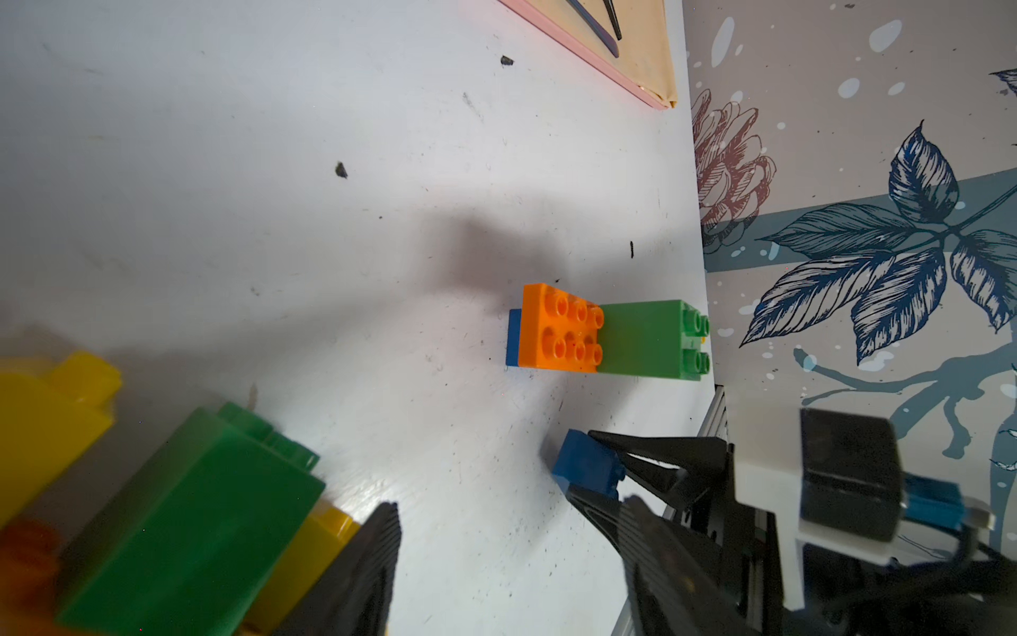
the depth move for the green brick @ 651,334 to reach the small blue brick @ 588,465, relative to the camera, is farther
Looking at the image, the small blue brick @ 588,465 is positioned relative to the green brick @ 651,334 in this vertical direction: down.
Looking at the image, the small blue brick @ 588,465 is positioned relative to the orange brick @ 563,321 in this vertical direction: down.
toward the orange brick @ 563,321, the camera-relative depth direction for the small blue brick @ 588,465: closer
